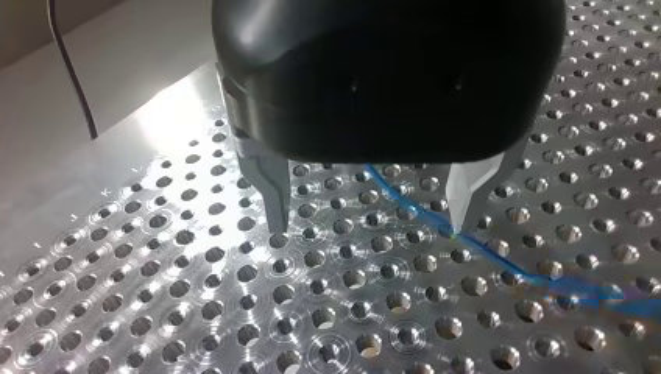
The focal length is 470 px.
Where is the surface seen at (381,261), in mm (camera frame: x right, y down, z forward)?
(18, 24, 191)

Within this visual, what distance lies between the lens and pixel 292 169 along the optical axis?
238 millimetres

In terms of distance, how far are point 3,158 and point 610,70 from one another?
5.333ft

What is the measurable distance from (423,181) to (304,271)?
70 millimetres

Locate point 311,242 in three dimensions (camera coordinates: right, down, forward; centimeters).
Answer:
(-1.1, 1.7, 20.3)

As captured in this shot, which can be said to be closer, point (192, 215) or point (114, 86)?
point (192, 215)

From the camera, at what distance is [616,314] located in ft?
0.53

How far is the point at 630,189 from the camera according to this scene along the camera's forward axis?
0.641 feet

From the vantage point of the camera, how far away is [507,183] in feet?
0.68

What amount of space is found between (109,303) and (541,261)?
0.17 m

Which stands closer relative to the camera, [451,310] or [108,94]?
[451,310]

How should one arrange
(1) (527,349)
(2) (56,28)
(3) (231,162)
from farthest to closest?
(2) (56,28) → (3) (231,162) → (1) (527,349)

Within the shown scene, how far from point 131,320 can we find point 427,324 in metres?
0.12

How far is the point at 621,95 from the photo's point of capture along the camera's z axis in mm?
237

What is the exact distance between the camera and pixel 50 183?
0.860ft

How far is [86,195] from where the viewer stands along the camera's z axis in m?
0.25

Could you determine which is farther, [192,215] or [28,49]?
[28,49]

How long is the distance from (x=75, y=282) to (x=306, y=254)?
103mm

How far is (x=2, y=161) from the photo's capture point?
4.603 feet

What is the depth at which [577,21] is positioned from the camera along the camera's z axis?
29.1 centimetres

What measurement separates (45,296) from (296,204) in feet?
0.38

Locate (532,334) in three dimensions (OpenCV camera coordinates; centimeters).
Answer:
(6.6, 4.5, 16.0)

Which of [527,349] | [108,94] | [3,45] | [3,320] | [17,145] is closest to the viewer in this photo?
[527,349]
